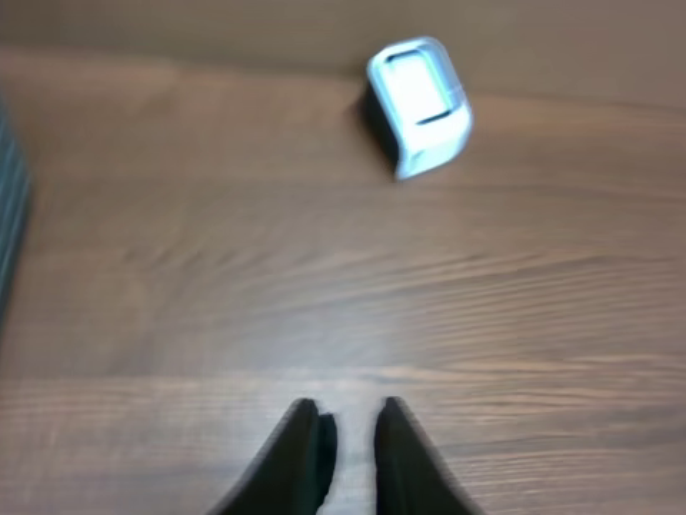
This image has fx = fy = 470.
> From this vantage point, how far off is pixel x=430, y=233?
0.516 m
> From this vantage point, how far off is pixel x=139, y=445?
0.364 m
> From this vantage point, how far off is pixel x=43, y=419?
0.358 m
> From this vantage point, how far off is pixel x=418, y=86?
0.503 m
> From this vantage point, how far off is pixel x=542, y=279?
0.519 m
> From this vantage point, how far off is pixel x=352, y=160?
0.539 m
